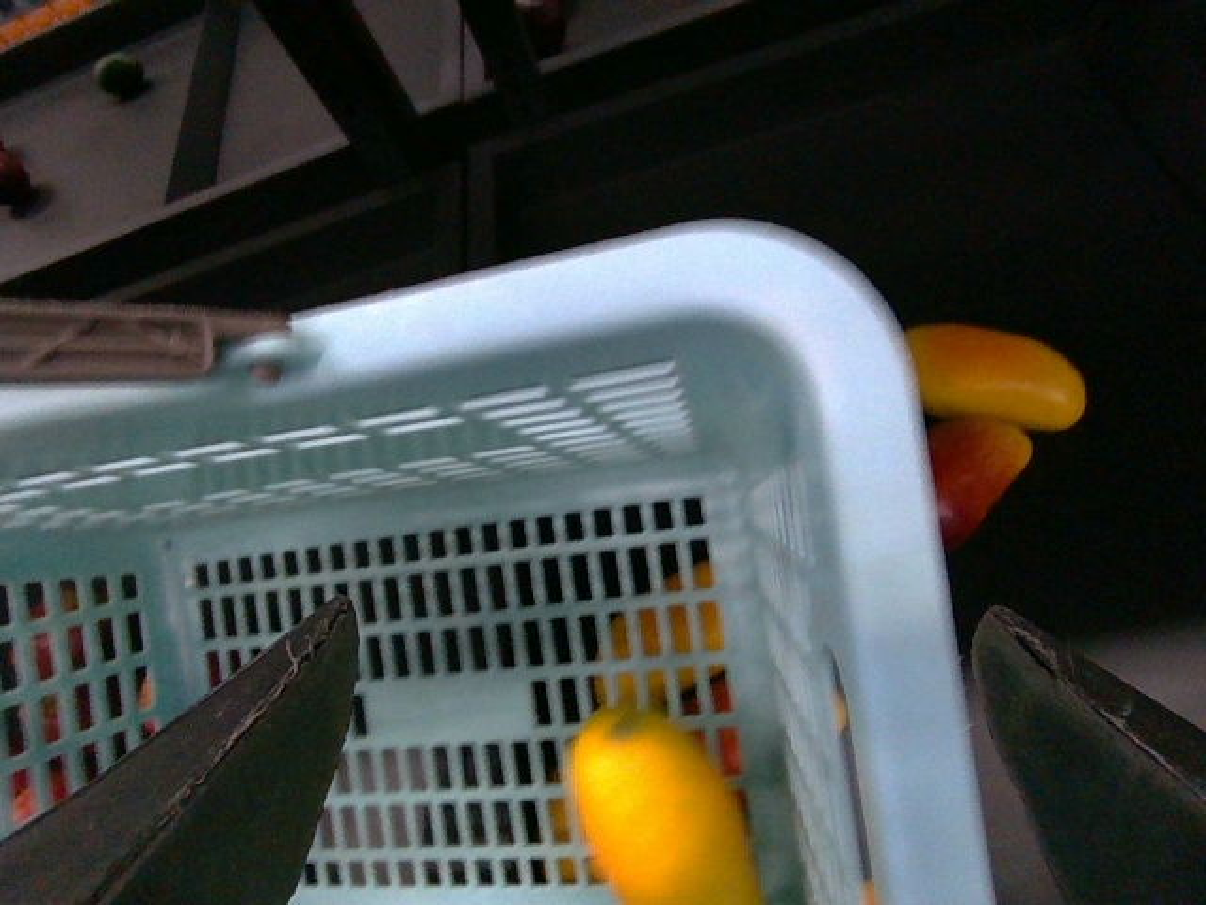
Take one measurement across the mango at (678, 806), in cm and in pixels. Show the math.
Actual span ≈ 6.6 cm
Endpoints: (581, 830), (735, 793)
Span in the image = √((735 − 581)² + (830 − 793)²) = 158 px
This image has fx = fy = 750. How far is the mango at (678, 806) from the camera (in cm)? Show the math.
Distance from the camera = focal length × actual span / span in the image = 750 × 6.6 / 158 = 31.3 cm
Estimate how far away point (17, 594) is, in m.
0.33
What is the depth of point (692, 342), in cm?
15.9
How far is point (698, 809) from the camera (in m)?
0.30
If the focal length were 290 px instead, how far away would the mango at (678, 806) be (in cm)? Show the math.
Distance from the camera = focal length × actual span / span in the image = 290 × 6.6 / 158 = 12.1 cm
